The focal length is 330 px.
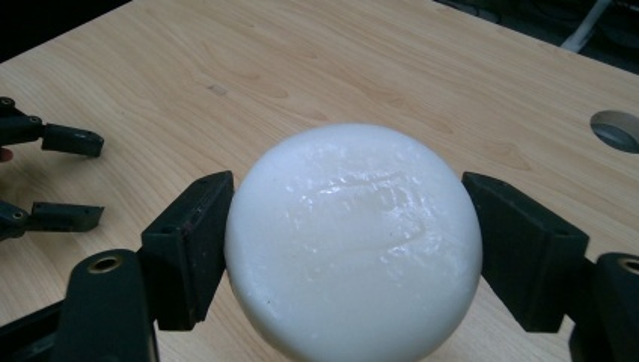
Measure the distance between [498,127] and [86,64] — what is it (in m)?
0.430

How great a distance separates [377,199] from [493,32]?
1.235 feet

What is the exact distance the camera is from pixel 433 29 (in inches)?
14.53

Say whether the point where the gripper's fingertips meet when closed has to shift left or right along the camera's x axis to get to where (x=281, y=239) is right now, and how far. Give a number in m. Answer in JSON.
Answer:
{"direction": "left", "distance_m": 0.018}

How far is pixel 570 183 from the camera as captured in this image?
253 mm

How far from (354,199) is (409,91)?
26.7 centimetres

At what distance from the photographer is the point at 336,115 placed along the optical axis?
0.302m

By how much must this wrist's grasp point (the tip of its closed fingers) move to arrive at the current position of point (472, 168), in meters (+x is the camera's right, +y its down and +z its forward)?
(0.115, -0.017, 0.152)

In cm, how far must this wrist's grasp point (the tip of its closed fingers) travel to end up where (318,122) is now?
19.5

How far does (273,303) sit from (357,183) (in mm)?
34

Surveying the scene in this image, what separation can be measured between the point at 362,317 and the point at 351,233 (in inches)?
0.72

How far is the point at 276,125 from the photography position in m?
0.298

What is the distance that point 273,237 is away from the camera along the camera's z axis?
7.7 cm

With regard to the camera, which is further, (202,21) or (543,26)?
(543,26)

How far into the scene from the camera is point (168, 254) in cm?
6.6

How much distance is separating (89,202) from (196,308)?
9.76 inches

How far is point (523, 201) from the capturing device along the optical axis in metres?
0.078

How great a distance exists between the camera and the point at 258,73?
0.340 meters

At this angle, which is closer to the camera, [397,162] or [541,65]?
[397,162]

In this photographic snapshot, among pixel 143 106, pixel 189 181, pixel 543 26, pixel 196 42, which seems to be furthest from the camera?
pixel 543 26

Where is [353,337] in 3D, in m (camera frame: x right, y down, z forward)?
(0.007, 0.033, 0.069)

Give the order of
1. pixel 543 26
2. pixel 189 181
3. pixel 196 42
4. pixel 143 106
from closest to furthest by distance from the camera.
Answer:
pixel 189 181
pixel 143 106
pixel 196 42
pixel 543 26

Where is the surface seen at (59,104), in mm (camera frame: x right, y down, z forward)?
(-261, -76, 327)

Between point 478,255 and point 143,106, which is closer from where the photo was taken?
point 478,255

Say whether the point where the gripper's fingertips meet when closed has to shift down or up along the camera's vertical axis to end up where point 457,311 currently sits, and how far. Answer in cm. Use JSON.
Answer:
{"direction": "down", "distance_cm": 2.3}

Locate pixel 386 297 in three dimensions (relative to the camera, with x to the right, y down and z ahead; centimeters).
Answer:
(1.5, 2.5, 7.1)

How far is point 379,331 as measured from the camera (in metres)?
0.069
